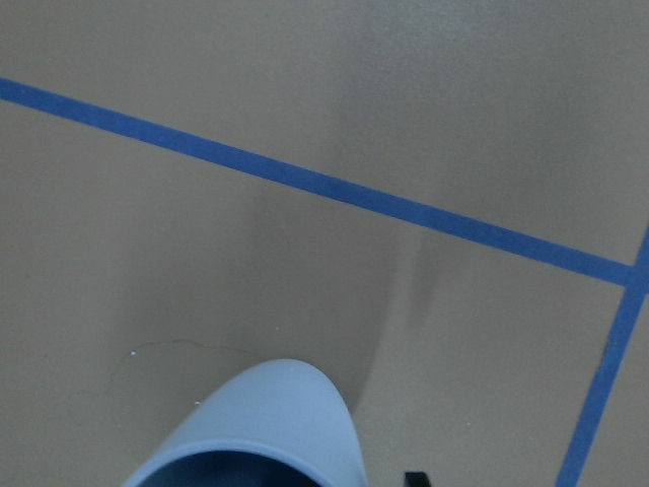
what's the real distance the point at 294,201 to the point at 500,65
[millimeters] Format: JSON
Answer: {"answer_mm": 112}
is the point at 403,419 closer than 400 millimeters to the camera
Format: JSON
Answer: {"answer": true}
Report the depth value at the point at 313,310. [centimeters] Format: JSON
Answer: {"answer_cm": 22.6}
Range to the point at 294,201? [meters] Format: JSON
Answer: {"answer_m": 0.222}
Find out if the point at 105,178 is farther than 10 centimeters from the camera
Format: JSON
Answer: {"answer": true}
